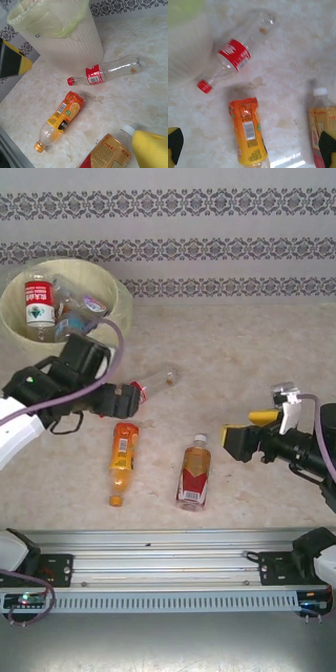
Tool tip moves 4 inches along its heading. Still short of the white cap at (129, 130) afterwards? Answer yes or no. yes
Tool tip moves 35 inches along its heading. Still short of the bin at (71, 45) afterwards? Answer yes or no. no
Is the bin at (71, 45) positioned to the left or right of the gripper in this frame? right
lateral delta fingertips to the white cap at (129, 130)
Report lengths in inches. right by 5.6 inches
